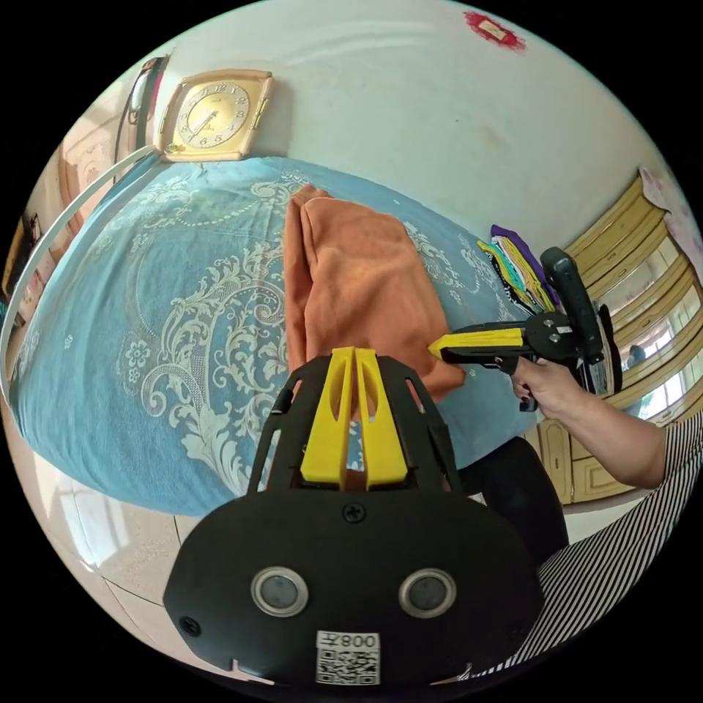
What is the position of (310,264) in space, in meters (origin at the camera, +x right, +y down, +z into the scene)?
(-0.073, -0.158, 0.326)

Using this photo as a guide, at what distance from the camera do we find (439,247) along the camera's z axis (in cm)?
75.4

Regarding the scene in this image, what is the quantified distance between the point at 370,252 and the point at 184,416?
1.397ft

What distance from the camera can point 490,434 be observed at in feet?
1.457

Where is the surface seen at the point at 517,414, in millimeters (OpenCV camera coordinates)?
(534, 186, 521)

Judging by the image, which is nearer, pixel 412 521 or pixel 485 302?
pixel 412 521

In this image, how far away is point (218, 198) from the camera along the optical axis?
1.340 ft

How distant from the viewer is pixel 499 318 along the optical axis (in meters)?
0.720

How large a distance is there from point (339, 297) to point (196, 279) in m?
0.286

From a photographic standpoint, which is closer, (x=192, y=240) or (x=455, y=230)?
(x=192, y=240)

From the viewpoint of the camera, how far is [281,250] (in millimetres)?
416

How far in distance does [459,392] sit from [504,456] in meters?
0.273

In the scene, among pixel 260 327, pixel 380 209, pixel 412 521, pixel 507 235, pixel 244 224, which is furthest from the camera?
pixel 507 235

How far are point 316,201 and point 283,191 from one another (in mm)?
313

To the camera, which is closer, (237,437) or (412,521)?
(412,521)

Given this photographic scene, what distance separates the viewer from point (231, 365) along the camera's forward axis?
0.283 meters

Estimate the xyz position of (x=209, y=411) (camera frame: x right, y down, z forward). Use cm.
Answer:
(-20.3, 7.6, 24.2)

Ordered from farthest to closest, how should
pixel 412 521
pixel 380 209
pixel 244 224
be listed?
pixel 380 209 > pixel 244 224 > pixel 412 521

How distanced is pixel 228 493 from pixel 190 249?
46.9 cm

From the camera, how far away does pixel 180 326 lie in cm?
26.6

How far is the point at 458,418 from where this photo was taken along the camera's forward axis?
0.414 metres

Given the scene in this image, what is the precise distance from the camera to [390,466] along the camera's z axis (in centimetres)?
6.4

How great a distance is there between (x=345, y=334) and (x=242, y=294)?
0.709 feet
